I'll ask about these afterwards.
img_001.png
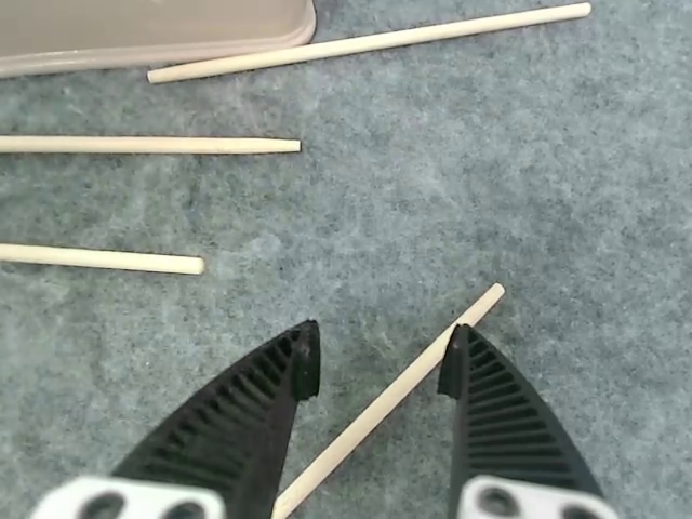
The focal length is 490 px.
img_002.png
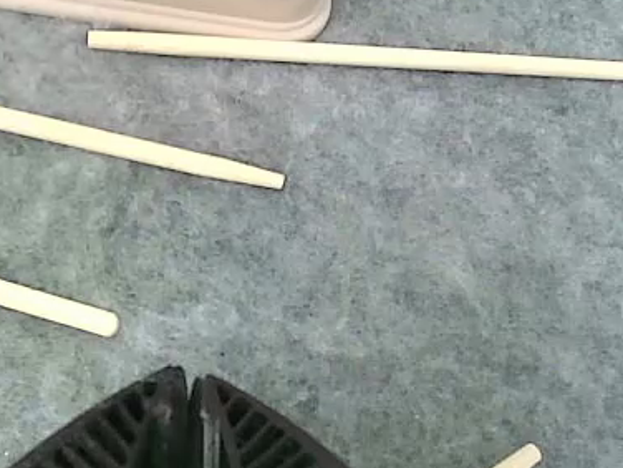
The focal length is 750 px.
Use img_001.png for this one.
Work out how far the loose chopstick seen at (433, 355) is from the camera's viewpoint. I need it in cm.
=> ~15.9 centimeters
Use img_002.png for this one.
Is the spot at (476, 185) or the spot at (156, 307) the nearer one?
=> The spot at (156, 307)
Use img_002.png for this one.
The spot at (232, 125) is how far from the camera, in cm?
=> ~19.3 centimeters
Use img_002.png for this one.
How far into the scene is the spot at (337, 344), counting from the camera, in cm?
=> ~17.7 centimeters
